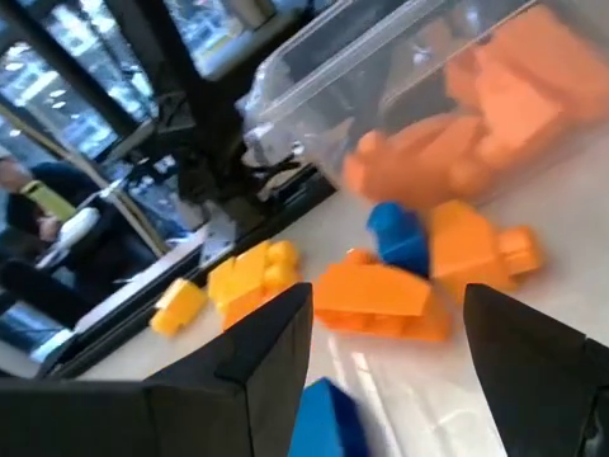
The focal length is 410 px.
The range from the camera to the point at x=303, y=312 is 9.1 cm.
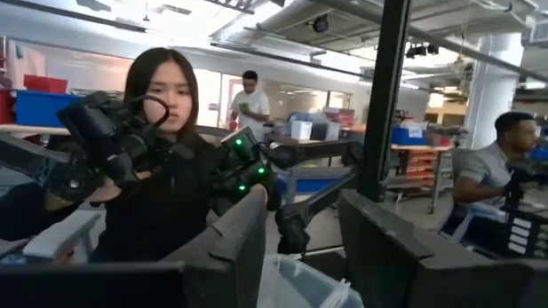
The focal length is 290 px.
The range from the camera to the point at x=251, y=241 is 7.0 cm.
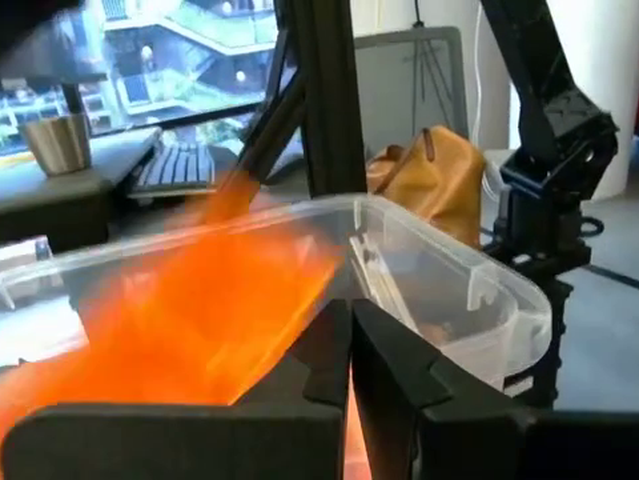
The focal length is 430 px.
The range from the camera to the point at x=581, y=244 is 46.1 cm.
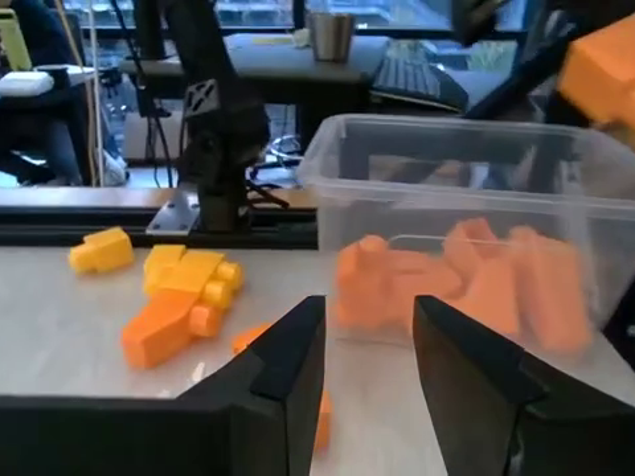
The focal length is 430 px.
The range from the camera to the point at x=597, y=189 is 36.9 cm.
